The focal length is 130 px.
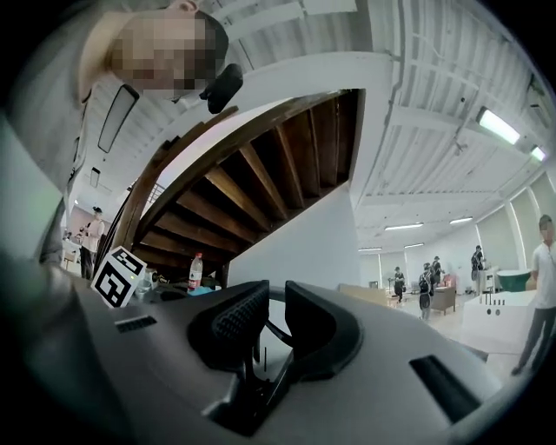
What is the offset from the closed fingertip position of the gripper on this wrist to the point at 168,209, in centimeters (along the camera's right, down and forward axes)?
(-74.8, -12.8, 63.1)

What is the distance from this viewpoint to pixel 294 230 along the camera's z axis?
1.71 metres

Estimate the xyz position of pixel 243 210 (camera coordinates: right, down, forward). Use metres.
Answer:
(-0.336, -0.087, 1.211)

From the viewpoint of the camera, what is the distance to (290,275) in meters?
1.55

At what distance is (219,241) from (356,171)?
181.1 centimetres

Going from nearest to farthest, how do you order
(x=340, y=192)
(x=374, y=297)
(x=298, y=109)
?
(x=298, y=109), (x=374, y=297), (x=340, y=192)

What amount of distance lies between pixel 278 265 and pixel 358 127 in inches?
68.96

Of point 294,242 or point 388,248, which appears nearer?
point 294,242

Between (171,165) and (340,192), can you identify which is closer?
(171,165)

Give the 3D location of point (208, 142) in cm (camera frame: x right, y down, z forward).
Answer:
(-54.3, -59.3, 84.7)

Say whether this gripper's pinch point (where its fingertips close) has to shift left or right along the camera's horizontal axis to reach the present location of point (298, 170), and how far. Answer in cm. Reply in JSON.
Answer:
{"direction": "right", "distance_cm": 20.4}

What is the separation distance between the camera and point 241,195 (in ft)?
3.76

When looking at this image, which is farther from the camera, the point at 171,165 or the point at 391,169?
the point at 391,169

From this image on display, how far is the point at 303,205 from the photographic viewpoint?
1688 mm

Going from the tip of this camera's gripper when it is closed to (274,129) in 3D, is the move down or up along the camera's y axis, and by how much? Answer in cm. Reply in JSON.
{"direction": "up", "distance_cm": 64.4}

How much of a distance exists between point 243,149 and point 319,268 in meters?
1.45

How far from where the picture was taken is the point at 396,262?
4770mm

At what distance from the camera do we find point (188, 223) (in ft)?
3.44

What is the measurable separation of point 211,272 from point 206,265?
0.21m

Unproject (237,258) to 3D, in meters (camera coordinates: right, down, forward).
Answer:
(-0.598, 0.552, 1.798)

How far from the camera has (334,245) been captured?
155.2cm

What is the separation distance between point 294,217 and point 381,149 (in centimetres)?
129.7

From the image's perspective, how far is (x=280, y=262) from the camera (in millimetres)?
1625

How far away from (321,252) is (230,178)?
129.2 centimetres

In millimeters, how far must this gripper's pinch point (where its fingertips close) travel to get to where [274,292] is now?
1137

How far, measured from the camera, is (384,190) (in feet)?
6.57

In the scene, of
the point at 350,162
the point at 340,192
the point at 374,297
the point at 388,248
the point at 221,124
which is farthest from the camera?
the point at 388,248
